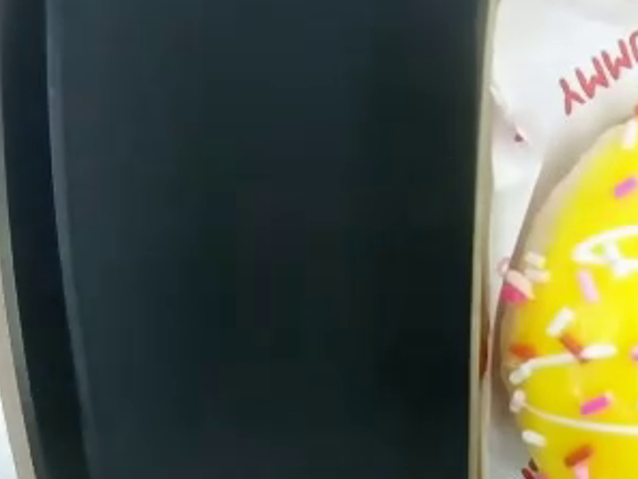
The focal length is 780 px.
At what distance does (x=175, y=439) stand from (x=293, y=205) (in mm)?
80

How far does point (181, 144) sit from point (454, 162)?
0.255ft

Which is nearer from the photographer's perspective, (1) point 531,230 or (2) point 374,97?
(1) point 531,230

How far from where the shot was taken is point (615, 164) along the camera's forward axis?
10.9 cm

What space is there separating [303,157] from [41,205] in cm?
7.8

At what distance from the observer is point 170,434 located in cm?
23.0

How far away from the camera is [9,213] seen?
0.212 meters

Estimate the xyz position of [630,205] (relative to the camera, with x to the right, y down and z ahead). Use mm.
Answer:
(44, -6, 105)

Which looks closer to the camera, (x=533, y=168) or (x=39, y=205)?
(x=533, y=168)

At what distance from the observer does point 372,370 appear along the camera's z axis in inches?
8.96

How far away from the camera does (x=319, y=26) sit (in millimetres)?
214

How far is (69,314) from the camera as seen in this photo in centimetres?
22.6

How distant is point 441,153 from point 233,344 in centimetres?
8.2

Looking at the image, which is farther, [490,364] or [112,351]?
[112,351]

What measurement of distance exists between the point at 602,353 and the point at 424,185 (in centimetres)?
11.9

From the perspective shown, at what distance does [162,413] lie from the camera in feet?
0.752

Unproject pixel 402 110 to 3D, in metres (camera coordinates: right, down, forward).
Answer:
(0.023, -0.037, 0.217)

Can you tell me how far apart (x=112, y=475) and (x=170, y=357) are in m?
0.045

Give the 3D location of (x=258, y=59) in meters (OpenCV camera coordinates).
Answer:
(-0.018, -0.051, 0.215)

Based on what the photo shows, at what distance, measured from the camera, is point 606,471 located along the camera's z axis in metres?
0.111

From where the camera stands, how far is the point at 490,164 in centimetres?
12.4
